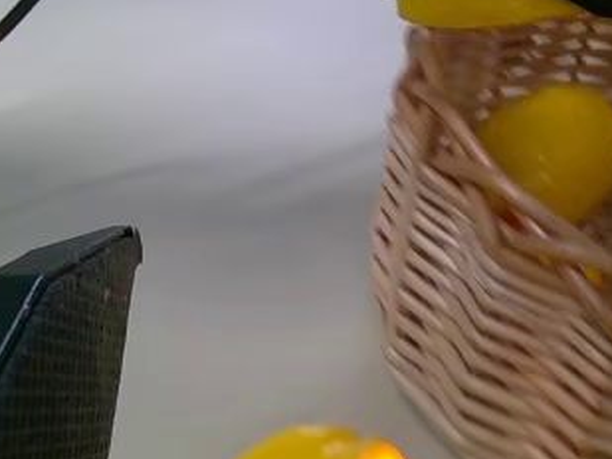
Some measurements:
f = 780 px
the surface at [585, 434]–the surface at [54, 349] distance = 155 mm
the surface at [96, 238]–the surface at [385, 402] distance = 177 mm
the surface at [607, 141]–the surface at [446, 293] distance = 120 mm
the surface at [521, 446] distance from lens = 211 mm
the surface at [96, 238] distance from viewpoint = 96 mm
